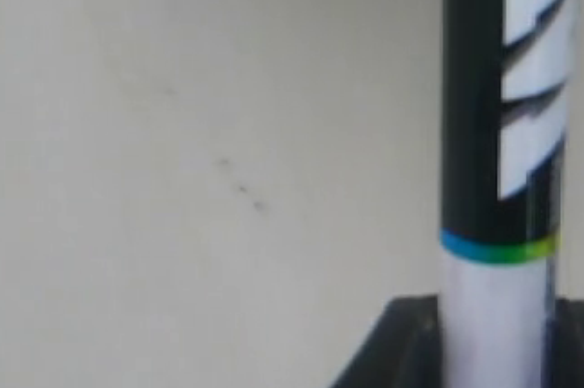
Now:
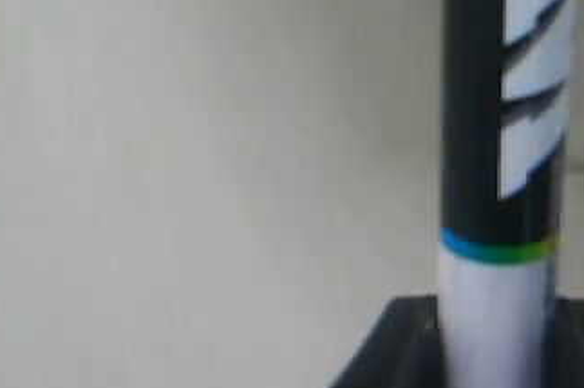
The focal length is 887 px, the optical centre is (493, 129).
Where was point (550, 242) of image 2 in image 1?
moved
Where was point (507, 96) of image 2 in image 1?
moved
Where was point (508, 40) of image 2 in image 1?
moved
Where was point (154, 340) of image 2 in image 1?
out of view
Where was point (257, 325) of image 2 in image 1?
out of view
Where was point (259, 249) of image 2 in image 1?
out of view
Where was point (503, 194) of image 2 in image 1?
moved
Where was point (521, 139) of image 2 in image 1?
moved
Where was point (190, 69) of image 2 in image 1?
out of view
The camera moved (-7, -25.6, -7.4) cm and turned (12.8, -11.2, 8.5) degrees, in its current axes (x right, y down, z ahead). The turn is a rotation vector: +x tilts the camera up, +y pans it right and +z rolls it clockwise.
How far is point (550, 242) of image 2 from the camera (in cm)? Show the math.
Same point in image 1: it moved, so can't triangulate
Depth ≈ 9.8 cm
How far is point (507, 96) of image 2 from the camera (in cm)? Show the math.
Same point in image 1: it moved, so can't triangulate
Depth ≈ 8.9 cm
